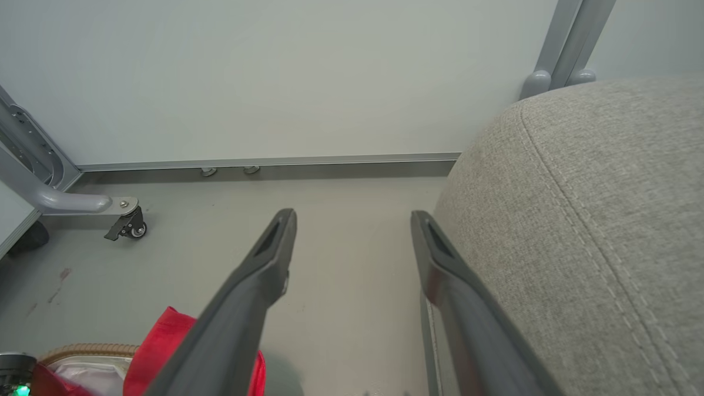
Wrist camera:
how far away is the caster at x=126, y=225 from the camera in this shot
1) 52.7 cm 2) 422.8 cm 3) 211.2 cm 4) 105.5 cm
1
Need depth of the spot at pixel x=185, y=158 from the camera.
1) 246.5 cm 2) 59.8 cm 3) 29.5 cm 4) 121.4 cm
2
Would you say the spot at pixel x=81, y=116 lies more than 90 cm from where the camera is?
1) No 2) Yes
1
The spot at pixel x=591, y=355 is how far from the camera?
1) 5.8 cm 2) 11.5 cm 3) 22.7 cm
2
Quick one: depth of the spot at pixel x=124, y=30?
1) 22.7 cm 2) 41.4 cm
2
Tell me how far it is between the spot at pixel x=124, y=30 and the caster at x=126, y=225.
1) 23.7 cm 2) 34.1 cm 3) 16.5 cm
2
